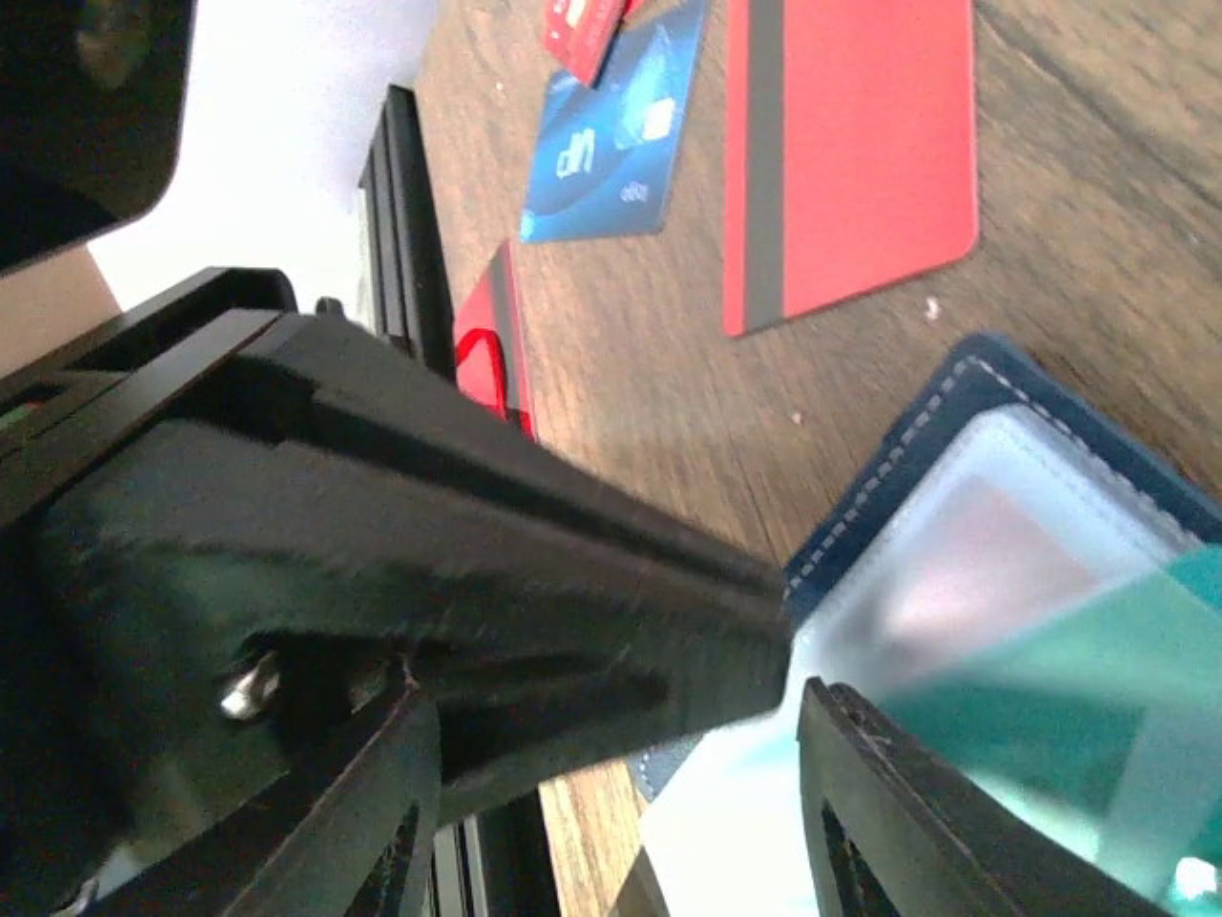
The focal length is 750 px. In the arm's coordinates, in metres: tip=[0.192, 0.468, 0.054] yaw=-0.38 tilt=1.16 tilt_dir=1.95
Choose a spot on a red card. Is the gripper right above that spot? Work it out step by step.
Red card: at (850, 96)
Where the gripper would land: (619, 727)
Offset right in the picture ≈ 0.019 m
Offset up in the picture ≈ 0.101 m
Picture right, in the arm's axes = (cos(yaw), sin(yaw)) = (cos(-0.38), sin(-0.38)) = (0.929, -0.371)
Picture up, in the arm's axes = (-sin(yaw), cos(yaw)) = (0.371, 0.929)
Move = offset right × picture right + offset up × picture up = 0.019 × (0.929, -0.371) + 0.101 × (0.371, 0.929) = (0.055, 0.087) m
New position = tip + move = (0.192, 0.468) + (0.055, 0.087) = (0.247, 0.555) m
Distance to move = √(0.055² + 0.087²) = 0.103 m
Lined up (within 0.02 m)? 0.103 ≥ 0.02, so no
